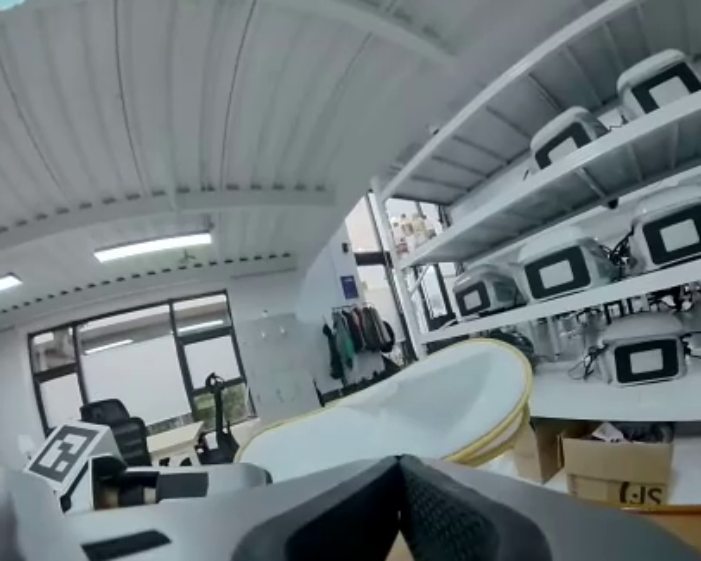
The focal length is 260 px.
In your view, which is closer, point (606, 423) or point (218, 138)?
point (606, 423)

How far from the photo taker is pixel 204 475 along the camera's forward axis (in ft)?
0.460

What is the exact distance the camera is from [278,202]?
280.2 cm

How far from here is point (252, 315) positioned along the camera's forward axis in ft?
13.612

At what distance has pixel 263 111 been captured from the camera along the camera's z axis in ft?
6.168

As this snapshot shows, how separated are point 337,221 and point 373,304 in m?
2.450

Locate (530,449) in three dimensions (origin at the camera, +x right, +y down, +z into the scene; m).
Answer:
(0.765, 0.715, 0.804)

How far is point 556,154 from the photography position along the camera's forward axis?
2.528 feet

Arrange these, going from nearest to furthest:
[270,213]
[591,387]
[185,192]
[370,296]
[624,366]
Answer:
1. [624,366]
2. [591,387]
3. [185,192]
4. [270,213]
5. [370,296]

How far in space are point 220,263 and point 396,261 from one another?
359.1 centimetres

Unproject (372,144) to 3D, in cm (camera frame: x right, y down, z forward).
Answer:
(16.8, -129.2, 241.9)

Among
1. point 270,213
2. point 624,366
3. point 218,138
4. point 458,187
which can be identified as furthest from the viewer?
point 270,213

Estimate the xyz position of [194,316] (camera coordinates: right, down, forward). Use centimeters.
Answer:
(-250.1, 49.2, 399.3)

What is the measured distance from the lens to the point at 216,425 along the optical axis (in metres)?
1.880

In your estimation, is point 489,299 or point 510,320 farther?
point 489,299

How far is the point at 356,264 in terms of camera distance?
535.3 centimetres

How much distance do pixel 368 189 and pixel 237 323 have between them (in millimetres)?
2755

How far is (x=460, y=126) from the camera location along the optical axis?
100.0 centimetres

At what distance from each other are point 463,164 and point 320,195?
1.972 metres

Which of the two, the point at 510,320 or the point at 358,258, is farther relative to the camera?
the point at 358,258

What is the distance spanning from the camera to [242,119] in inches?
74.93

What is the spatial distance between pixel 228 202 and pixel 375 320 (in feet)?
9.558

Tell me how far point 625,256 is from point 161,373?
503.9 cm
